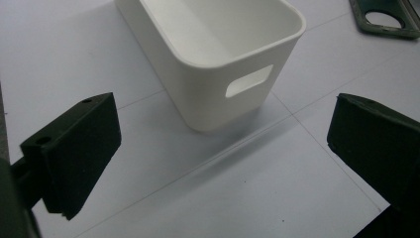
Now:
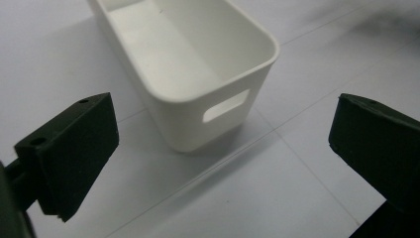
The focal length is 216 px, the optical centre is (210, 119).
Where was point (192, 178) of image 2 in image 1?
[209, 158]
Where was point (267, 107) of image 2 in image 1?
[286, 92]
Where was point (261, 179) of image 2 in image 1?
[278, 162]
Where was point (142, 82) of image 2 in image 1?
[168, 49]
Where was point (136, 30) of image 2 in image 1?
[154, 15]
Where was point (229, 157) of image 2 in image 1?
[246, 139]
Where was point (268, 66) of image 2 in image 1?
[294, 40]
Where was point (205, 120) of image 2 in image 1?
[227, 95]
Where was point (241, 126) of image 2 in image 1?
[259, 109]
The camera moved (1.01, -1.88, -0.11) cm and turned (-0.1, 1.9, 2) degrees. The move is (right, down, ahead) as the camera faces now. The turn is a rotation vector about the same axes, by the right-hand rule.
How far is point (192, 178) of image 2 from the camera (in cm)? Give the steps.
Same point in image 1: (209, 158)
Lens distortion: small
Corrected for the turn = (209, 158) rotated by (0.1, -1.9, -2) degrees = (203, 158)
Shift in y = 158 − 178 = -20 px
Pixels from centre = 158 − 119 = 39 px
Depth = (focal length × move down − pixels from centre × move ahead) ÷ shift = (216 × (-1.88) − 39 × (-0.11)) ÷ (-20) = (-406.08 − (-4.29)) ÷ (-20) = -401.79 ÷ (-20) = 20.1 cm
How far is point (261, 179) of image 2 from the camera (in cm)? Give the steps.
Same point in image 1: (278, 162)
Lens distortion: small
Corrected for the turn = (278, 162) rotated by (0.1, -1.9, -2) degrees = (272, 159)
Shift in y = 159 − 179 = -20 px
Pixels from centre = 159 − 119 = 40 px
Depth = (focal length × move down − pixels from centre × move ahead) ÷ shift = (216 × (-1.88) − 40 × (-0.11)) ÷ (-20) = (-406.08 − (-4.4)) ÷ (-20) = -401.68 ÷ (-20) = 20.1 cm
